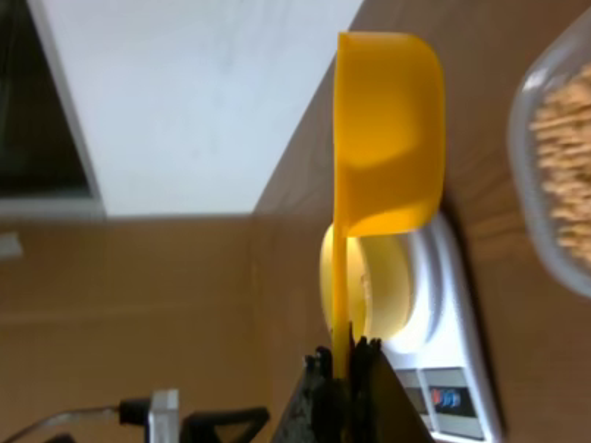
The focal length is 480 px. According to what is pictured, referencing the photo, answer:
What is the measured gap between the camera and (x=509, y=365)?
1.113 feet

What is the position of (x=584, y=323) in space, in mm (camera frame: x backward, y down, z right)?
(-275, 62, 176)

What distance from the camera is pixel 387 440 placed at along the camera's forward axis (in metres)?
0.061

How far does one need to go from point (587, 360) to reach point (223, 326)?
3.197ft

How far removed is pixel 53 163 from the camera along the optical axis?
1.181 m

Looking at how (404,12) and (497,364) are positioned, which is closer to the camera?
(497,364)

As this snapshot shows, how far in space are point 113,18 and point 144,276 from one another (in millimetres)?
713

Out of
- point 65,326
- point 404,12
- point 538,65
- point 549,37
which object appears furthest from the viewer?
point 65,326

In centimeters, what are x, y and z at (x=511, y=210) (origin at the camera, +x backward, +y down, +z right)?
(-33.3, -0.8, 15.6)

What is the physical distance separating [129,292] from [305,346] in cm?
51.7

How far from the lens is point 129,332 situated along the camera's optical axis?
1119 mm

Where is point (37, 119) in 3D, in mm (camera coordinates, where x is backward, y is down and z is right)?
(-1147, -237, -596)

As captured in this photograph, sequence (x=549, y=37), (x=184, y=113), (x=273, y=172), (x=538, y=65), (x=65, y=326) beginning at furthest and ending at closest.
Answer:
1. (x=65, y=326)
2. (x=273, y=172)
3. (x=184, y=113)
4. (x=549, y=37)
5. (x=538, y=65)

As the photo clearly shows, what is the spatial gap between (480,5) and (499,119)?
0.094 m

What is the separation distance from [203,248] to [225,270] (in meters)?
0.077

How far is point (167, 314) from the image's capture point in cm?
114.7

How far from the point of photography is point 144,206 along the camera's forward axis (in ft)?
3.764

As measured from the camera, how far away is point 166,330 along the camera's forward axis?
44.78 inches

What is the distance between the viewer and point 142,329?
1127mm

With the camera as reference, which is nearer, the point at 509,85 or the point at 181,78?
the point at 509,85

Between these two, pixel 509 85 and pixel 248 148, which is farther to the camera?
pixel 248 148

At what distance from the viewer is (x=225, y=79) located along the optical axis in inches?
27.40

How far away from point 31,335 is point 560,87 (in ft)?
3.774
